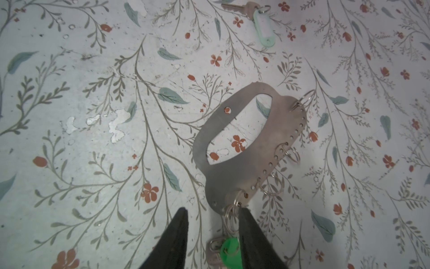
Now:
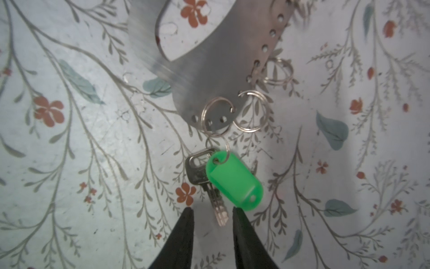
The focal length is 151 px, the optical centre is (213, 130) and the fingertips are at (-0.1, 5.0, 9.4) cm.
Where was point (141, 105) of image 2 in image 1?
[202, 194]
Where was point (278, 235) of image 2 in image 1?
out of view
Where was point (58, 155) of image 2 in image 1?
[146, 223]
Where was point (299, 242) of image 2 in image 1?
out of view
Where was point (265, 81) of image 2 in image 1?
[276, 186]
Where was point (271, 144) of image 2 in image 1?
[282, 231]
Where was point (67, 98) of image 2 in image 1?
[162, 186]
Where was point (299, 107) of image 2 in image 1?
[299, 205]
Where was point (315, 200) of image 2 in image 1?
out of view
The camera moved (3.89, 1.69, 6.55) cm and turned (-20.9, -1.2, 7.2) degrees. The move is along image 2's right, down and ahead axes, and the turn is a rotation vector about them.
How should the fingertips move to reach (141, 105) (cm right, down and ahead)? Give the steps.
Match in image 1: (202, 194)
Lens distortion: small
Without the rotation = (202, 194) rotated by (20.9, 1.2, -7.2) degrees = (210, 136)
Parallax in x = 210 − 141 = 69 px
Pixels from centre = 210 − 213 = -3 px
Depth = (focal length × move right − pixels from centre × move ahead) ÷ parallax = (151 × 3.89 − (-3) × 6.55) ÷ 69 = (587.39 − (-19.65)) ÷ 69 = 607.04 ÷ 69 = 8.8 cm
Right of the camera = (x − centre x) × depth ÷ focal length = (141 − 213) × 8.8 ÷ 151 = -4.2 cm
Down from the camera = (y − centre y) × depth ÷ focal length = (105 − 130) × 8.8 ÷ 151 = -1.5 cm
From the fingertips = (right, down, depth) − fingertips = (-4.2, -1.5, 8.8) − (-0.1, 5.0, 9.4) = (-4.1, -6.5, -0.6) cm
Would the fingertips close on that exact spot? no
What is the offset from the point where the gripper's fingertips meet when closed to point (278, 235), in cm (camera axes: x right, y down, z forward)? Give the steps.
Match in image 1: out of view, so can't triangulate
Depth ≈ 11.5 cm
Right of the camera ≈ 5.0 cm
Down from the camera ≈ 7.5 cm
From the fingertips = (right, down, depth) − fingertips = (5.0, 7.5, 11.5) − (-0.1, 5.0, 9.4) = (5.1, 2.5, 2.1) cm
Would the fingertips close on that exact spot? no
